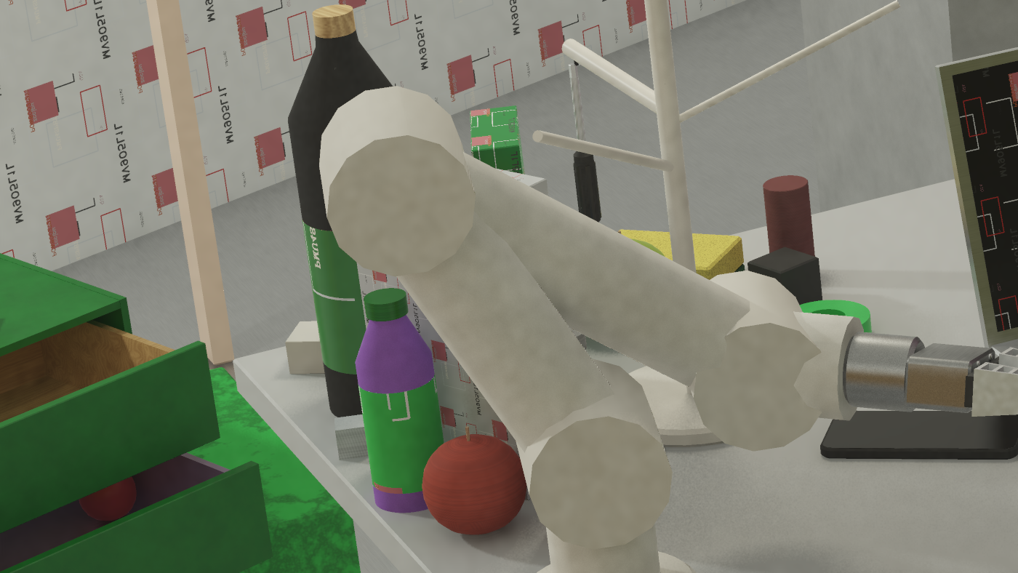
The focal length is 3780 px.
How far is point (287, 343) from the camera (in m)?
2.934
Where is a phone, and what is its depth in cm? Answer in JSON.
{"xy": [921, 436], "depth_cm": 267.5}
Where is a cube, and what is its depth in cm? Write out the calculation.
Location: (350, 437)
Edges: (347, 416), (353, 457)
Size in pixels = √((353 − 347)² + (457 − 416)²) = 41 px
Real size ≈ 3.1 cm
Distance = focal length × real size / size in pixels = 3780 × 3.1 / 41 = 285.8 cm
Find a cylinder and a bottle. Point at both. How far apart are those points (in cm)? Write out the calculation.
Cylinder: at (788, 214), depth ≈ 297.1 cm
Bottle: at (397, 402), depth ≈ 264.6 cm
Difference in the image plane ≈ 32.9 cm
Depth difference = 297.1 − 264.6 = 32.5 cm
Total distance = √(difference in the image plane² + depth difference²) = √(32.9² + 32.5²) = 46.2 cm
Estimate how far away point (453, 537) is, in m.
2.629
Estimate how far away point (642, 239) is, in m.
3.044
